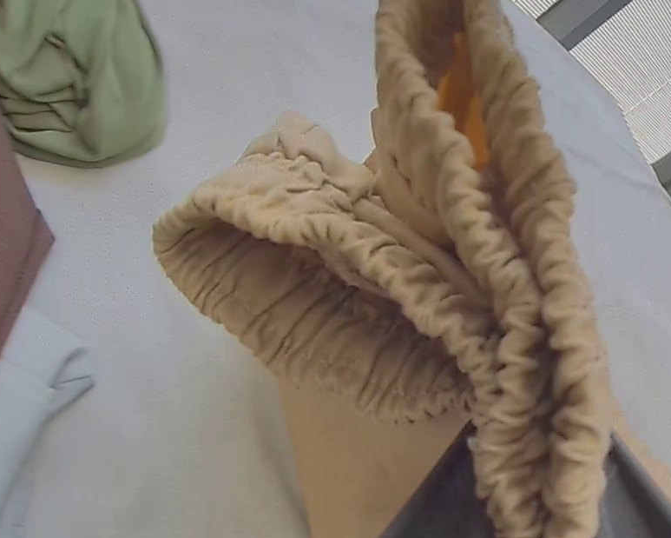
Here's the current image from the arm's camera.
Prompt: Which sits further from the lens, point (182, 418) or point (660, 343)?
Response: point (660, 343)

Prompt: Which sits further from the lens, point (173, 391) or point (648, 388)?
Response: point (648, 388)

Prompt: Which sits further from the lens, point (240, 494) or point (619, 83)?
Response: point (619, 83)

Prompt: How far is point (157, 165) from where the picture was taken (m)? Number only.
Response: 0.243

